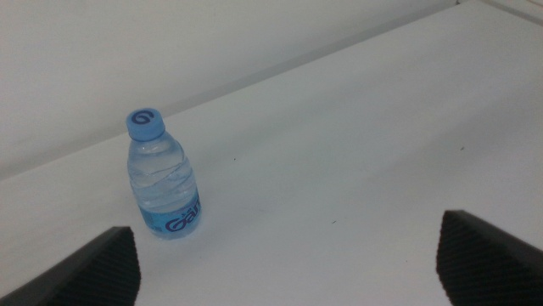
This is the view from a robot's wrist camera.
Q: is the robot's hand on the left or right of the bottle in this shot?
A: Right.
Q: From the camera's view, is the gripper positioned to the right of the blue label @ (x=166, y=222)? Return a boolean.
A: True
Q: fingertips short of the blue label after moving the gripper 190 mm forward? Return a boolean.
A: True
